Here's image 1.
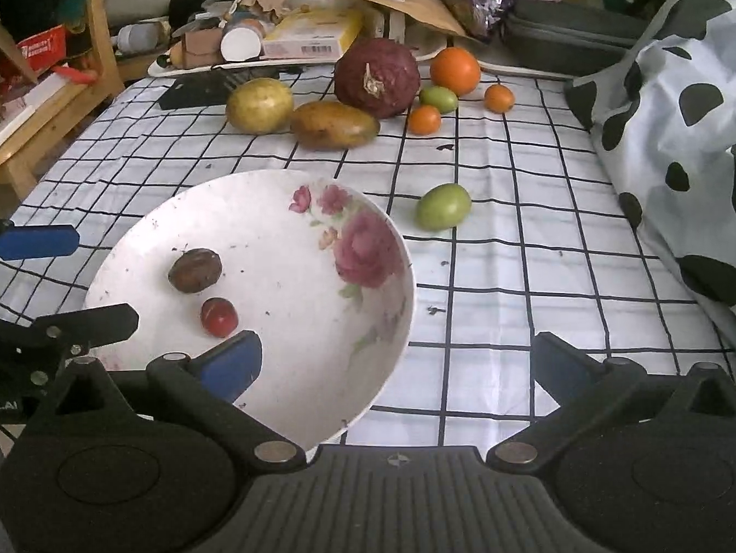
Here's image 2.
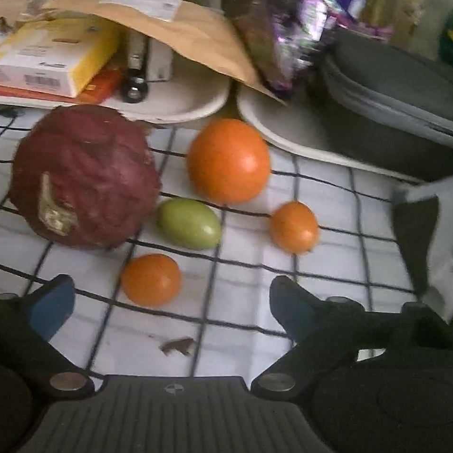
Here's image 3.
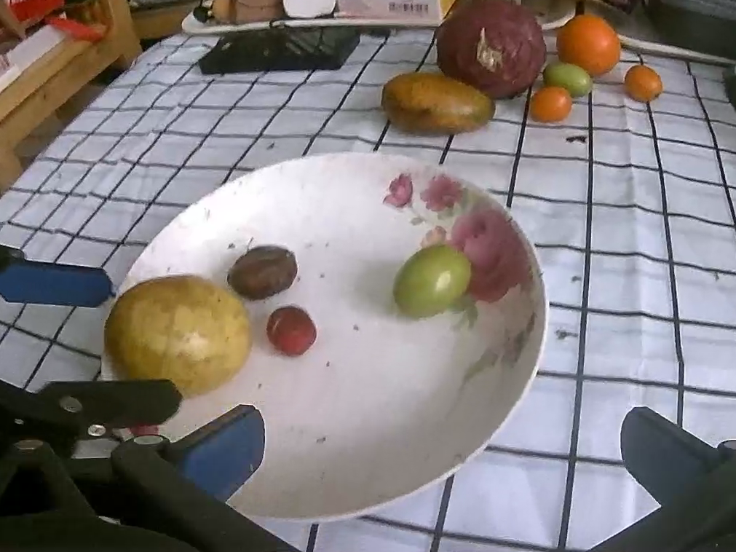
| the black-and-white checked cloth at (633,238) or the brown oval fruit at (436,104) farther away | brown oval fruit |
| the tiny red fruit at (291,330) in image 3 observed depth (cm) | 23.2 |
